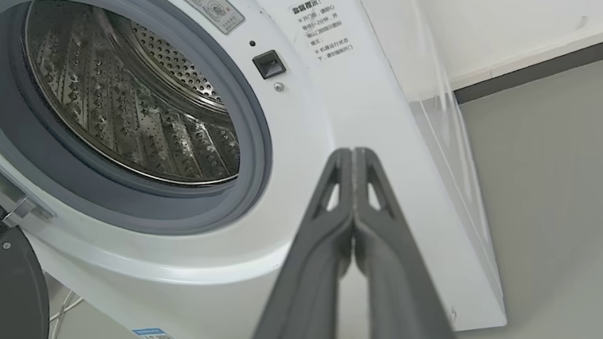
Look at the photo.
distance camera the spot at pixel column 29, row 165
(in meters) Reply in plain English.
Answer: It's 0.502 metres away.
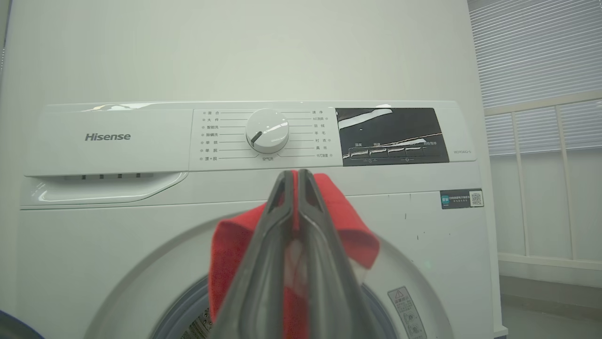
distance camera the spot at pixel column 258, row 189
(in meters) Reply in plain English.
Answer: It's 0.283 metres away.
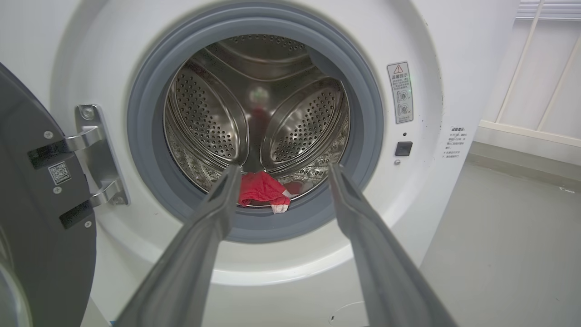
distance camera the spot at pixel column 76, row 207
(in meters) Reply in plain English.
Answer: It's 0.246 metres away.
